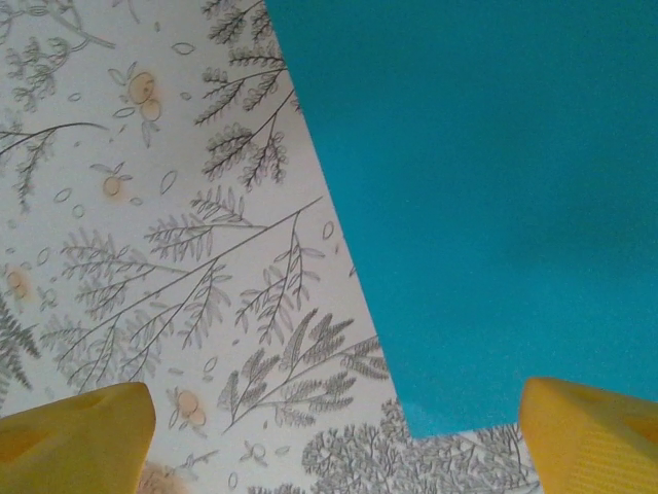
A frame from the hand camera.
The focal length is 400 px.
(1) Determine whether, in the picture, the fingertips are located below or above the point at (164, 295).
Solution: Below.
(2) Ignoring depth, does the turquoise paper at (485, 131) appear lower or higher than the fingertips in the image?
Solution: Higher.
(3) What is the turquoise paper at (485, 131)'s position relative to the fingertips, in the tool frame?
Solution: Right: 46 millimeters, up: 52 millimeters and forward: 56 millimeters.
